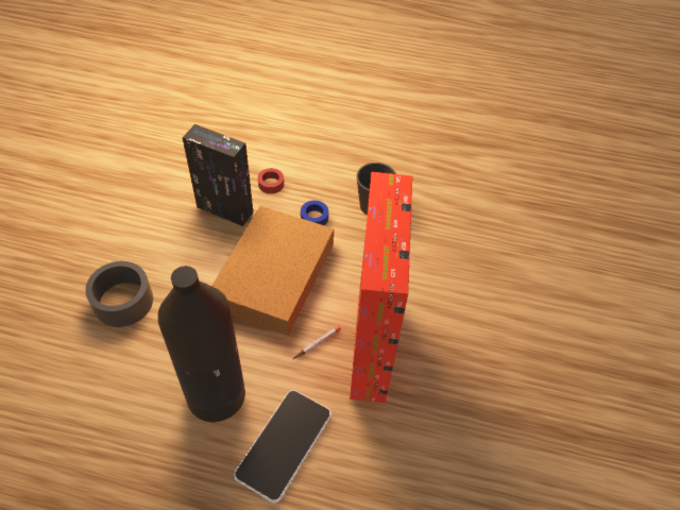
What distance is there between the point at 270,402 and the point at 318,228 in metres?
0.310

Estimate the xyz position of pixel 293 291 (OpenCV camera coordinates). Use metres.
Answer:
(-0.074, 0.059, 1.062)

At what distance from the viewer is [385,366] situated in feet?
2.973

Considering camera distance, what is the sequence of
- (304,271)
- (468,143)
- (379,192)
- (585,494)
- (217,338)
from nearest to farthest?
(217,338), (379,192), (585,494), (304,271), (468,143)

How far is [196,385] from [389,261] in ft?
1.019

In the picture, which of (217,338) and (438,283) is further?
(438,283)

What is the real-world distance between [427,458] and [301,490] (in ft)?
0.609

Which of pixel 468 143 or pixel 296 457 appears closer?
pixel 296 457

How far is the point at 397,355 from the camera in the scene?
1050mm

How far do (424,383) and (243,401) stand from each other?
27.7 cm

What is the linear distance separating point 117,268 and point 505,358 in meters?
0.641

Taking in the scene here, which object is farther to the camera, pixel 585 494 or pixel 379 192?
pixel 585 494

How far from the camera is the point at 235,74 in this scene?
1449 mm

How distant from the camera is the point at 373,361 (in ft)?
2.951

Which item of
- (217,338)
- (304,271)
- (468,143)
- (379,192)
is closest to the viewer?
(217,338)

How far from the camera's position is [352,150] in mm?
1322

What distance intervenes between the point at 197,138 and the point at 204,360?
1.357 ft

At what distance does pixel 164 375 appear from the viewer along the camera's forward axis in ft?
3.333

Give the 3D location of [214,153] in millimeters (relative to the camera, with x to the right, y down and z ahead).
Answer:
(-203, -164, 1071)

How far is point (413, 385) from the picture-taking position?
3.348ft

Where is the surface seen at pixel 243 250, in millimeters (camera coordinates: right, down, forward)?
(-161, -8, 1108)

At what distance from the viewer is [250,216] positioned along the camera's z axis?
1.207m

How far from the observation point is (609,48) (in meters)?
1.552
